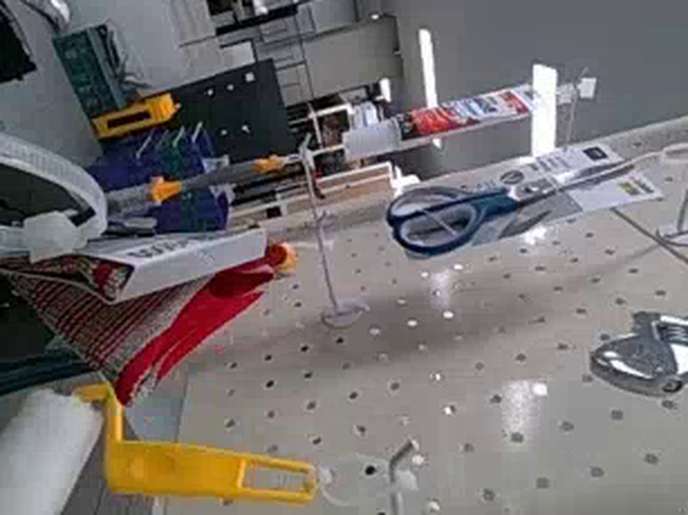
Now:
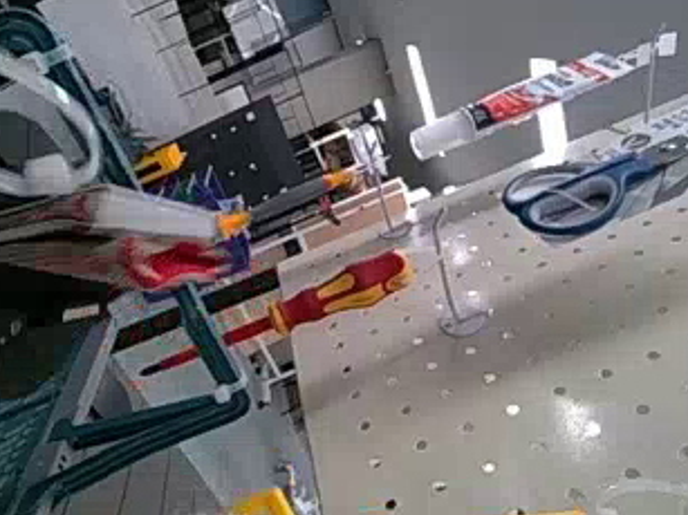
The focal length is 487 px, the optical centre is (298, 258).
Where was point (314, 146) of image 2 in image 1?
[313, 117]
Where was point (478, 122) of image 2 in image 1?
[404, 133]
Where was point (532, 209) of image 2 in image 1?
[403, 225]
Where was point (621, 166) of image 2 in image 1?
[492, 198]
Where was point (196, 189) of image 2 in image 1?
[182, 143]
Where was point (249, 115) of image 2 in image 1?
[249, 76]
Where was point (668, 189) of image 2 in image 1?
[517, 225]
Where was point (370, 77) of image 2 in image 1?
[381, 55]
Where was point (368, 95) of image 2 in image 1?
[376, 73]
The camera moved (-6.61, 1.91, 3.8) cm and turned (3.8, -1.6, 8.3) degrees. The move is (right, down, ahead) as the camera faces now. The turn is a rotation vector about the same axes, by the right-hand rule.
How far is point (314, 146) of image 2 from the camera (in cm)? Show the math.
Same point in image 1: (313, 117)
Lens distortion: small
Corrected for the turn = (313, 117) rotated by (-3.8, 1.6, -8.3) degrees = (308, 150)
Disparity in x = 308 − 314 = -6 px, too small to triangulate
Estimated depth ≈ 532.0 cm
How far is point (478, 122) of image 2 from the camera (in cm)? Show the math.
Same point in image 1: (404, 133)
Lens distortion: small
Corrected for the turn = (404, 133) rotated by (-3.8, 1.6, -8.3) degrees = (400, 151)
Disparity in x = 400 − 478 = -78 px
Pixels from centre = 400 − 298 = 102 px
Depth = (focal length × move right − pixels from centre × move ahead) / disparity = (487 × (-6.61) − 102 × 3.8) / (-78) = (-3219.07 − 387.6) / (-78) = -3606.67 / (-78) = 46.2 cm
